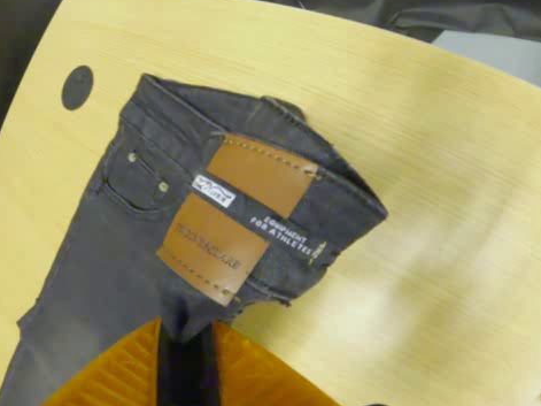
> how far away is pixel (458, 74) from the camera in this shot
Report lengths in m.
0.202
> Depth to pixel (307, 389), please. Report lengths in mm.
84
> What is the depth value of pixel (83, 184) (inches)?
13.1
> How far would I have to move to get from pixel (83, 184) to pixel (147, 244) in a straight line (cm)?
12.6
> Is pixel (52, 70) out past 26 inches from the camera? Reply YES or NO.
NO
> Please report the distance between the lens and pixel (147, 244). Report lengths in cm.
26.8
